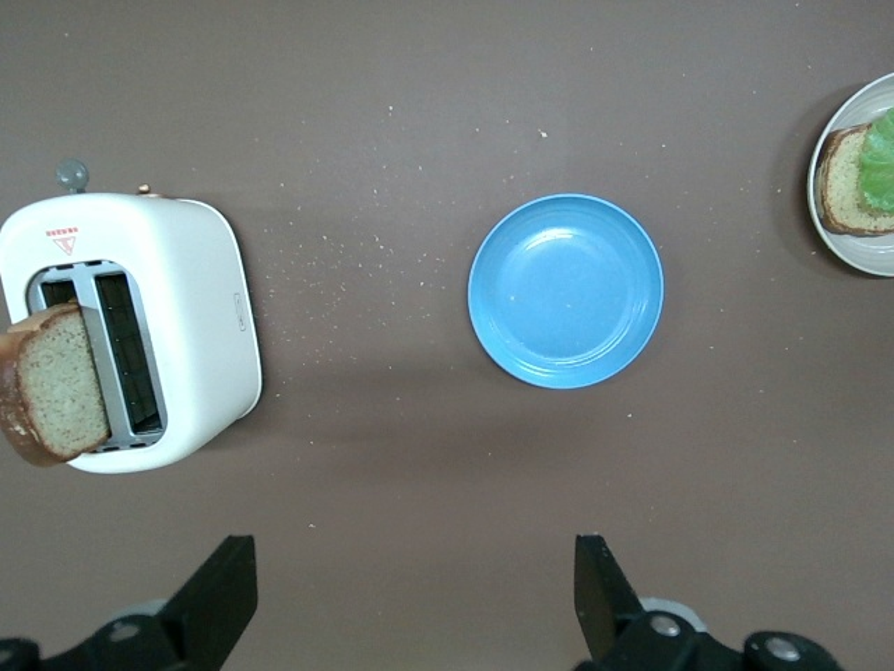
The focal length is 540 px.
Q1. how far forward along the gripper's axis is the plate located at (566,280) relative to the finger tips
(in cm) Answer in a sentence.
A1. For the fingertips to be even with the plate located at (566,280), the arm must advance 40.8 centimeters.

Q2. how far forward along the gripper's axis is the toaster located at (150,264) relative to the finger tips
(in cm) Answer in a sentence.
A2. For the fingertips to be even with the toaster located at (150,264), the arm must advance 25.2 centimeters.

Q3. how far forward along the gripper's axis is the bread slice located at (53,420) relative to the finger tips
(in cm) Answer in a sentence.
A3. For the fingertips to be even with the bread slice located at (53,420), the arm must advance 20.8 centimeters.

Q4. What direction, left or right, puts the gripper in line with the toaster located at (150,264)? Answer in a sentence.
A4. Measured against the claw, the toaster located at (150,264) lies left.

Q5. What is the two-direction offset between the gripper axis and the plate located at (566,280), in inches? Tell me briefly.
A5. The gripper should go 5.1 inches right and 3.6 inches up.

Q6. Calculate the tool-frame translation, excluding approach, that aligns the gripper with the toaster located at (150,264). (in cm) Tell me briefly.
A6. Move the gripper 21.8 centimeters left and 9.8 centimeters up.

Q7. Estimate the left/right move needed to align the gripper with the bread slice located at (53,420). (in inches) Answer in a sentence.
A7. Measured sideways from the fingers, the position of the bread slice located at (53,420) is 10.5 inches left.

